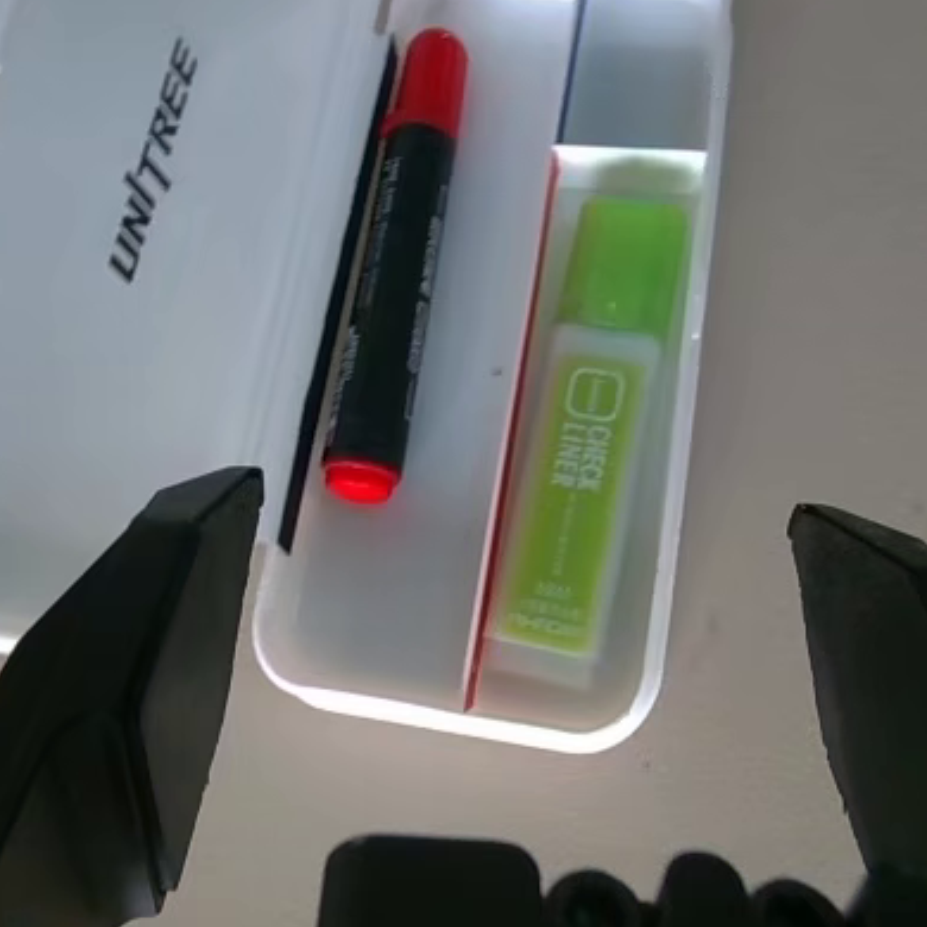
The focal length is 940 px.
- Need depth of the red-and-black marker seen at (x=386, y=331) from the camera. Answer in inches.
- About 8.5 in from the camera.
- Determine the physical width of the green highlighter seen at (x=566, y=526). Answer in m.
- Just about 0.024 m.
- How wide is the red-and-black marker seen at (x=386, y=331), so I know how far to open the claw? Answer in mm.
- About 16 mm, judging by the image.
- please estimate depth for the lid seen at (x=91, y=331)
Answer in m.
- Roughly 0.178 m.
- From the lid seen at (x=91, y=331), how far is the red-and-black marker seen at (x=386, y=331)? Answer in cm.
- 6.6 cm or so.
